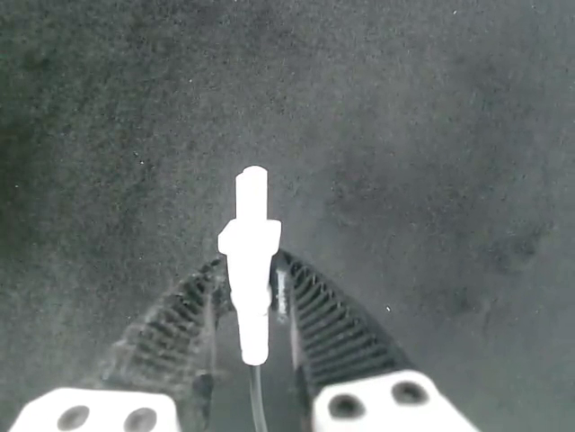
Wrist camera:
When you look at this photo, can you tell me which of the two, the spot at (x=519, y=118) or the spot at (x=220, y=97), is positioned farther away from the camera that took it?
=> spot at (x=519, y=118)
Need to know if the spot at (x=367, y=237) is further from the camera than the spot at (x=30, y=87). Reply YES or NO.
=> YES
Compute the depth of the spot at (x=137, y=295) in camera coordinates. In cm, please. A rough figure will do. Number only.
=> 21
The spot at (x=183, y=175) is how far from the camera, in cm? A rough figure will do. Number only.
=> 20
Tell me how far it is between the spot at (x=519, y=118) and the spot at (x=220, y=97). In cm, please. A rough figure will do. Number only.
=> 16
Quick one: depth of the spot at (x=29, y=94), in cm? A rough figure will do. Number only.
=> 18
What's the straight distance from the spot at (x=29, y=94) over to the spot at (x=137, y=295), in cm? A rough figure will do. Number only.
=> 11
